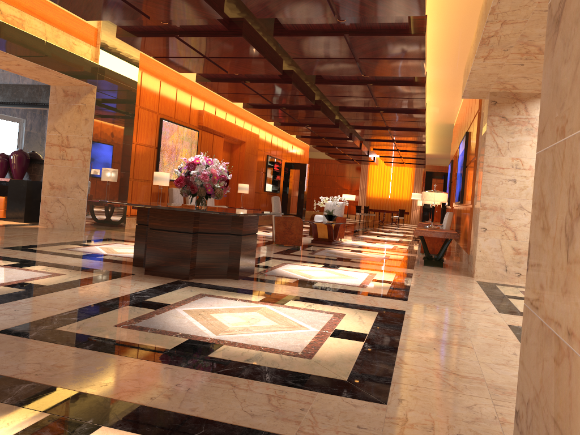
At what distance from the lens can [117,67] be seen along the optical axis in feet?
32.8

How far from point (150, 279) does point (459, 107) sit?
12.9m

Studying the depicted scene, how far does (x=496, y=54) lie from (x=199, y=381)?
4.89 meters

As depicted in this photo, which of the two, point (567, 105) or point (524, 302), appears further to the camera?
point (524, 302)

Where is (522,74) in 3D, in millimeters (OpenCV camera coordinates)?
(2924, -1546, 6311)

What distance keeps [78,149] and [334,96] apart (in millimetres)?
5433

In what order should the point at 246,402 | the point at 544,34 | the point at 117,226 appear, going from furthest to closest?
the point at 117,226, the point at 544,34, the point at 246,402

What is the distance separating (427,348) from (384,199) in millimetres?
28913

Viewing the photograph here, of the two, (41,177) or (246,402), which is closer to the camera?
(246,402)

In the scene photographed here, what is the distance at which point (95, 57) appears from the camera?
31.1ft

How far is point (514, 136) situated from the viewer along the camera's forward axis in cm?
724

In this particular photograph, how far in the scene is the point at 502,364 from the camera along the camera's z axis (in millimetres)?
3174

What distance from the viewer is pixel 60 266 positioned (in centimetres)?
541

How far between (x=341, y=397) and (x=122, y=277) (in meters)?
3.28

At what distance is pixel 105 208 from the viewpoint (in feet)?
32.8

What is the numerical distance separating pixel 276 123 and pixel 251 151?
68.7 inches

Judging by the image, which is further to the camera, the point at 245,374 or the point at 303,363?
the point at 303,363

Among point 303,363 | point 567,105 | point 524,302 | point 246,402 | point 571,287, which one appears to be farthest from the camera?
point 303,363

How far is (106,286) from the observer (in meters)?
4.54

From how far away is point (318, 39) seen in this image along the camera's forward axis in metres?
7.31

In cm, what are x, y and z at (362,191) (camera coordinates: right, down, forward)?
(466, -36, 3216)

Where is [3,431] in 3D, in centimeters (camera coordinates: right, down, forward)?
(-104, 85, 183)

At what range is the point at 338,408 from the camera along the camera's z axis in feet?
7.48
